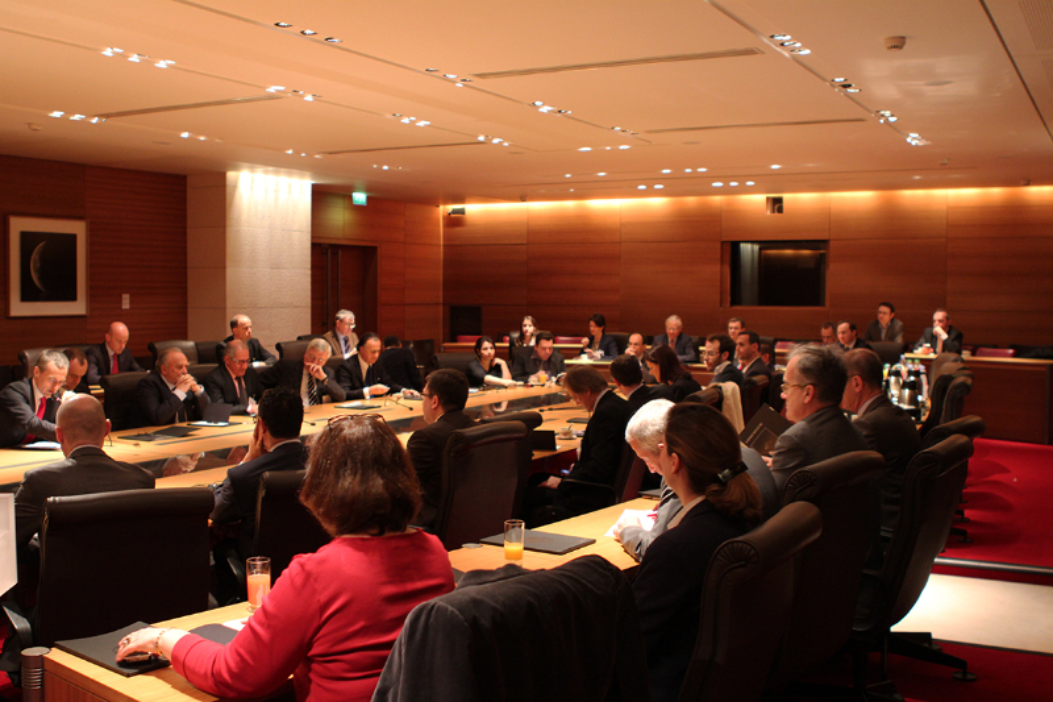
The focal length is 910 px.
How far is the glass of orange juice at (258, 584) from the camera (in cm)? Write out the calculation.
Endpoints: (252, 556), (252, 613)
Real size ≈ 15.9 cm
Size in the image = 613 - 556 = 57 px
Distance = focal length × real size / size in the image = 910 × 15.9 / 57 = 253.8 cm
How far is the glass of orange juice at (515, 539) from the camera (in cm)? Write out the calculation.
Endpoints: (514, 519), (513, 561)
Real size ≈ 14.2 cm
Size in the image = √((514 - 513)² + (561 - 519)²) = 42 px
Distance = focal length × real size / size in the image = 910 × 14.2 / 42 = 307.7 cm
